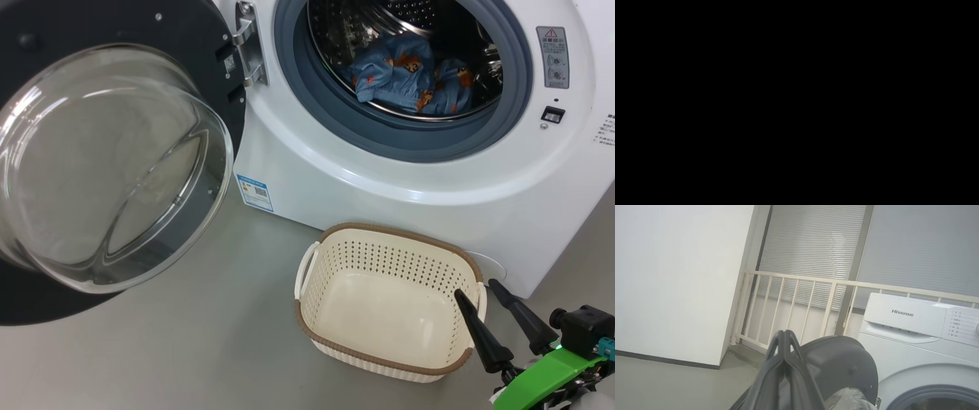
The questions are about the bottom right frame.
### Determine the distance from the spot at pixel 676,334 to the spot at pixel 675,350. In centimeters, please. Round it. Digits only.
12

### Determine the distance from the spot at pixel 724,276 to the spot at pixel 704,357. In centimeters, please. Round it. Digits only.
66

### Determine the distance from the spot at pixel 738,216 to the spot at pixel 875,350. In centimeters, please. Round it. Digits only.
129

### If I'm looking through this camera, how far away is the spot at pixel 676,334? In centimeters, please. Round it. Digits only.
113

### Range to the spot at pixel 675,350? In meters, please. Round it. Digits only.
1.14

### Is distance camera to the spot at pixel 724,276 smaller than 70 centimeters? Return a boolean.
false

